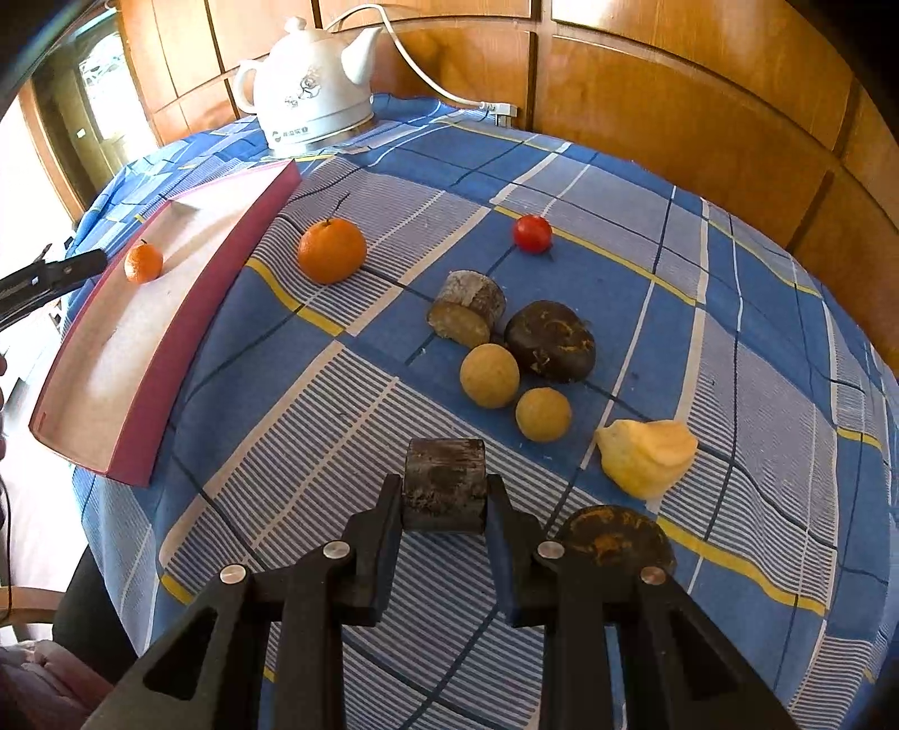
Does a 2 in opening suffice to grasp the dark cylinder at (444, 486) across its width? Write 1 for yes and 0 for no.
1
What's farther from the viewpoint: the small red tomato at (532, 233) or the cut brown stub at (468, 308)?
small red tomato
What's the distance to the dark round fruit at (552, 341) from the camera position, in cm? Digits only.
14.5
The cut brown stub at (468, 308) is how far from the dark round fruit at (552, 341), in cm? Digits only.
4.0
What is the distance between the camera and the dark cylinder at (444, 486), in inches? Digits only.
4.2
